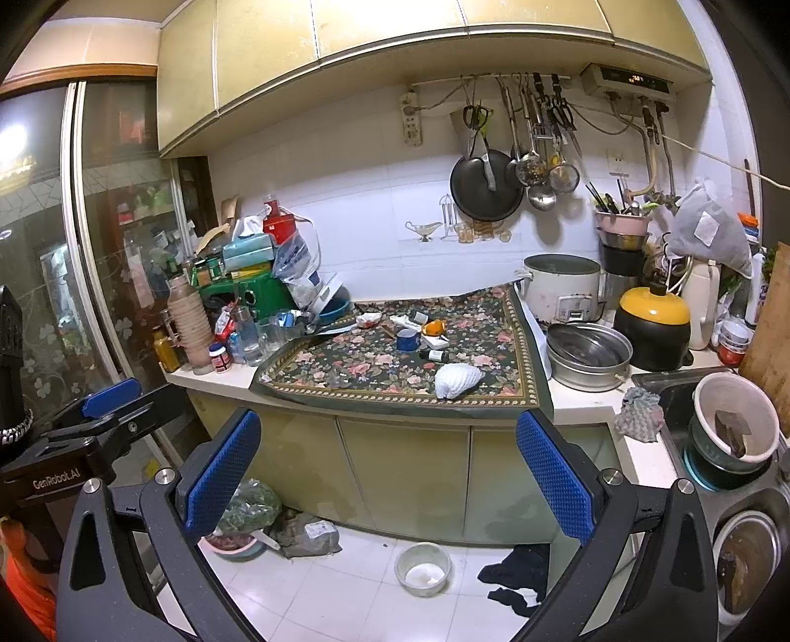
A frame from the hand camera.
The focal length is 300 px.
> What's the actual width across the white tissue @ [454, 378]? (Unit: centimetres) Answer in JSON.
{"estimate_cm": 9.4}
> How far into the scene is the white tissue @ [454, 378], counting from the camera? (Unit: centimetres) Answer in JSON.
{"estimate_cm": 59.8}
